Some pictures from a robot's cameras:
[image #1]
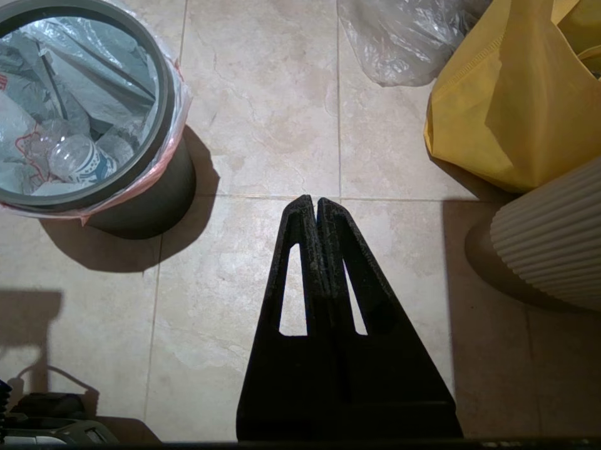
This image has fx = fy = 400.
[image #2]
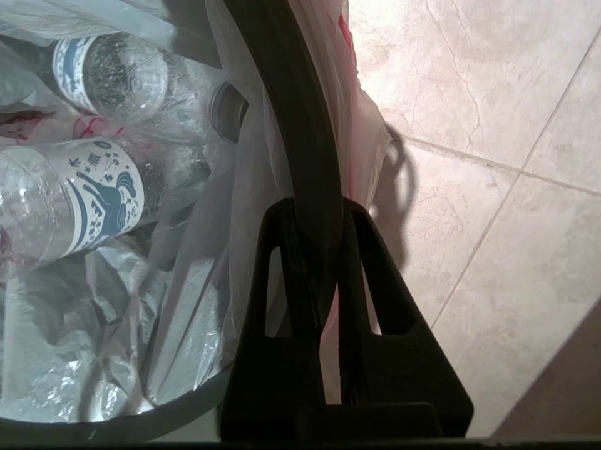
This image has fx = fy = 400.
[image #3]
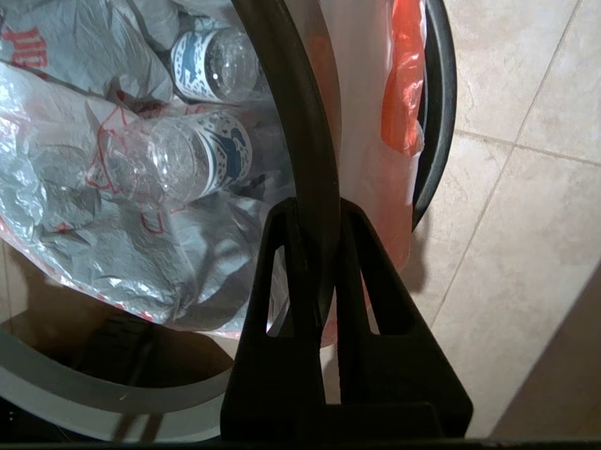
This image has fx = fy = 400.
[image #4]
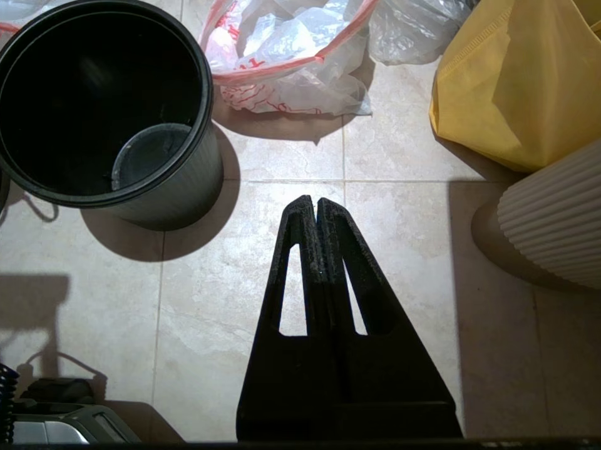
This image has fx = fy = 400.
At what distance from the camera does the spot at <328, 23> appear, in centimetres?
Around 51.2 cm

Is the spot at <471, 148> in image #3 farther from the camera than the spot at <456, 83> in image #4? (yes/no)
No

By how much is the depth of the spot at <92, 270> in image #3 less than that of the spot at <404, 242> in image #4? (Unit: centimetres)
45.7 cm

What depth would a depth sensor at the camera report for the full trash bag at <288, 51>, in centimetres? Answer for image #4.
Around 51.2 cm

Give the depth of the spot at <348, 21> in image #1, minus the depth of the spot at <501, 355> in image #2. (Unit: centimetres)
23.9 cm

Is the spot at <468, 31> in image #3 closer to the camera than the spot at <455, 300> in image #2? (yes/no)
Yes

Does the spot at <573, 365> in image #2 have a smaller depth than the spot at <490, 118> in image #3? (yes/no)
No

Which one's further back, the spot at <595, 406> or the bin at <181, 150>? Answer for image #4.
The spot at <595, 406>

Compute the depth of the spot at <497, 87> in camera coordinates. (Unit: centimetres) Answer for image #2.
Around 37.7 cm

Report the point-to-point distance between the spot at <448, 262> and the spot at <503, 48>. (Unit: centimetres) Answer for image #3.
Around 26.5 cm

